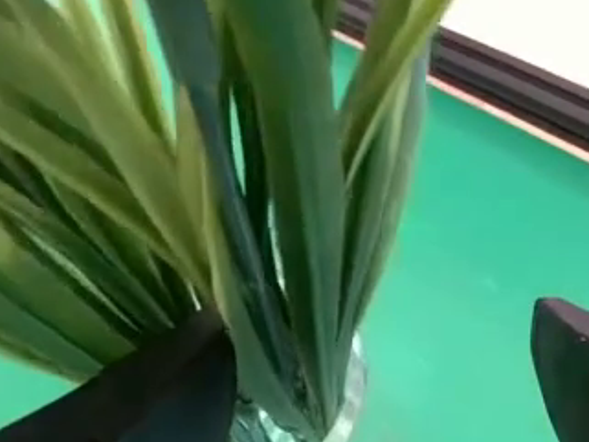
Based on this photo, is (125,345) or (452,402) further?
(452,402)

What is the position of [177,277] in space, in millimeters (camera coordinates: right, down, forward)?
(-19, 9, 96)

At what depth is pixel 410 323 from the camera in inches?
10.52

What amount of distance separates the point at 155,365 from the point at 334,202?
0.104 feet

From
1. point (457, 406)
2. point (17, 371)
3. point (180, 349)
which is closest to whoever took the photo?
point (180, 349)

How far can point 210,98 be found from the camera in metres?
0.07

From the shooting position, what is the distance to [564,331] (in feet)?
0.30

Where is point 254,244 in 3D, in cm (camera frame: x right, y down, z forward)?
(-0.6, 0.3, 8.4)

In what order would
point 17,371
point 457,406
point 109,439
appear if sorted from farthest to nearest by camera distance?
point 17,371 > point 457,406 > point 109,439

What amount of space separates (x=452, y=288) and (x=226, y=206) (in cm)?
21.2

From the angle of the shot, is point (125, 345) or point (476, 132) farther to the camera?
point (476, 132)

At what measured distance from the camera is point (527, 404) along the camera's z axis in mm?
237

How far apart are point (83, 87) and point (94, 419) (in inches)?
1.59

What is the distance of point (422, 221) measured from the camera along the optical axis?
29.3 centimetres

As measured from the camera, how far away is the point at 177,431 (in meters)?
0.07

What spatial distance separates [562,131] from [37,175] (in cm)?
27.5

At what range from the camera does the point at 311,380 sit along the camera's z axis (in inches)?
3.93

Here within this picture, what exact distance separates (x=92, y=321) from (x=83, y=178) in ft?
0.07

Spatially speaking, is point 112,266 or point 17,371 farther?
point 17,371

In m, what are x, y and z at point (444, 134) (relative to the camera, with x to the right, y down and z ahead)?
(0.081, -0.046, 0.318)

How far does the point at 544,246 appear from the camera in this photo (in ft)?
0.89

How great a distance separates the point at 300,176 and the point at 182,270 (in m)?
0.03

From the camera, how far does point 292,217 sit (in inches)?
3.13
